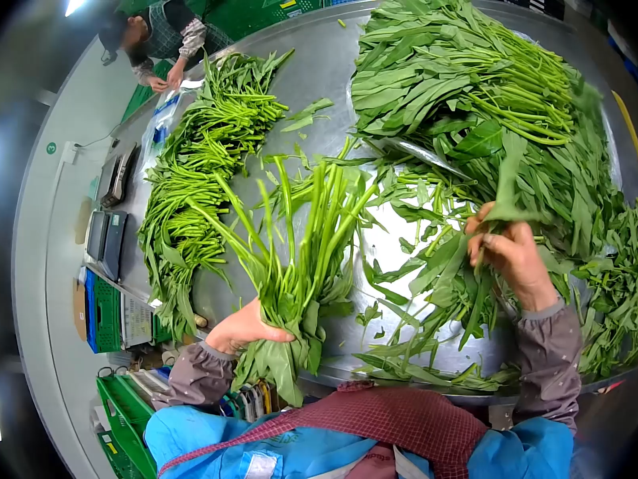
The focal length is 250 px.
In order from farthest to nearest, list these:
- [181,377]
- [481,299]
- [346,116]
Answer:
[346,116]
[481,299]
[181,377]

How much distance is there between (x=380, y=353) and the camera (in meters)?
0.410

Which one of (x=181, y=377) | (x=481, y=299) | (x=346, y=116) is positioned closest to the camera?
(x=181, y=377)

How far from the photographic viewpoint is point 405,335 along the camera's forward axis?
0.400 m

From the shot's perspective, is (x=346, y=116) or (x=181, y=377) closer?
(x=181, y=377)

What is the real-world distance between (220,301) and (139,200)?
0.743m

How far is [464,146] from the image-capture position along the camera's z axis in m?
0.291

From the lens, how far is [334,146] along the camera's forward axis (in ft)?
1.695

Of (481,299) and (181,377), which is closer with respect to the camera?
(181,377)

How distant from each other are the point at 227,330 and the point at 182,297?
14.21 inches

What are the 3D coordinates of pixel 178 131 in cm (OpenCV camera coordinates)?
(-40.9, -32.1, 58.1)

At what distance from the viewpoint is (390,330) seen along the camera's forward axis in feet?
1.351

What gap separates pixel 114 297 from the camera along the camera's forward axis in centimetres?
122.7

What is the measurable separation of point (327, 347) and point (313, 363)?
0.414 feet

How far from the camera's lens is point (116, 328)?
1219mm

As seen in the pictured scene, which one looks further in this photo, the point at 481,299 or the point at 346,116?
the point at 346,116

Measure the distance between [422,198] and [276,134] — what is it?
15.83 inches

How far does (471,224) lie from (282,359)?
292mm

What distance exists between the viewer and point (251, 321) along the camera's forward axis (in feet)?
1.045

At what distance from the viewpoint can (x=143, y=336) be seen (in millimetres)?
1388

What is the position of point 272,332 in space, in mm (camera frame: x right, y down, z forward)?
(-61, 123, 304)

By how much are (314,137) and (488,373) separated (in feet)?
2.048

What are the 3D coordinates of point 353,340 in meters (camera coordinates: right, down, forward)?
(0.068, 0.192, 0.438)
